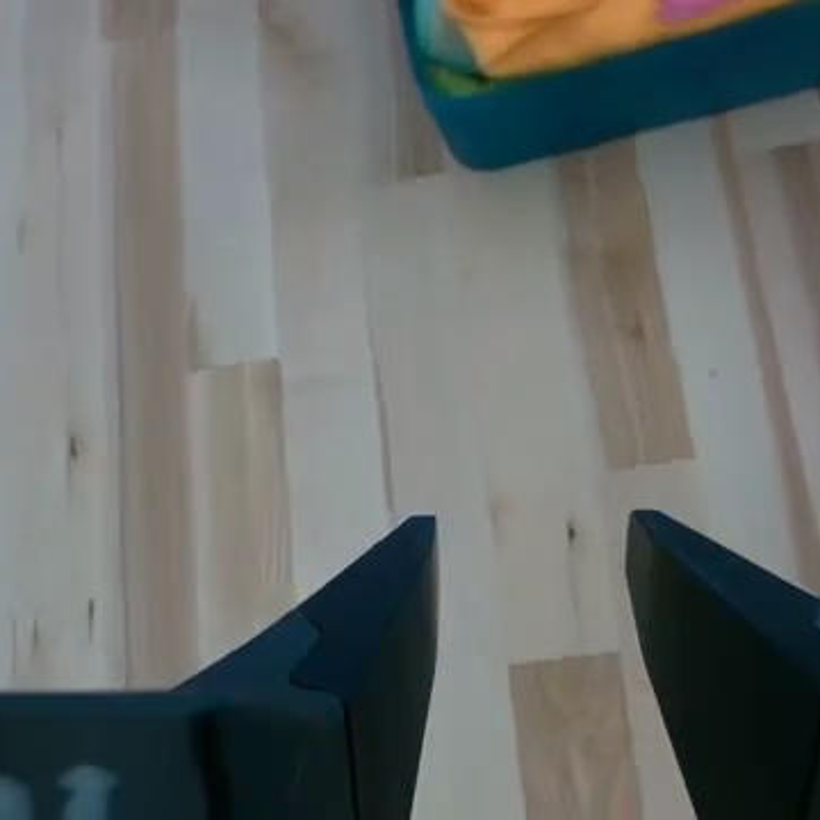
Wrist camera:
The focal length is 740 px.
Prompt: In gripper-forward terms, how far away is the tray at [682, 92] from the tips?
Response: 10 in

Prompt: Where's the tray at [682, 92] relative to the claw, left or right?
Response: right

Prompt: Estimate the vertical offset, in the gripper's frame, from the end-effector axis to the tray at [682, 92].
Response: up 3 in

